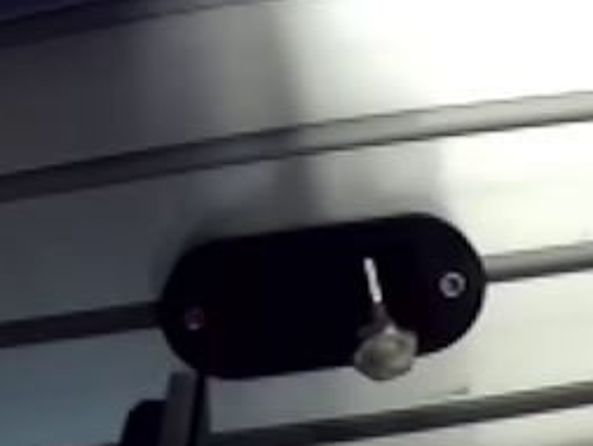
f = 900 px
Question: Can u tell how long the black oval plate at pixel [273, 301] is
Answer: The length of the black oval plate at pixel [273, 301] is about 0.104 metres.

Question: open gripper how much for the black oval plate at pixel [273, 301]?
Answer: The estimated width of the black oval plate at pixel [273, 301] is 0.043 metres.

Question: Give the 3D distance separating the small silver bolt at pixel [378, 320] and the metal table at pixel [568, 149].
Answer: In the real scene, the small silver bolt at pixel [378, 320] and the metal table at pixel [568, 149] are separated by 0.090 metres, point to point.

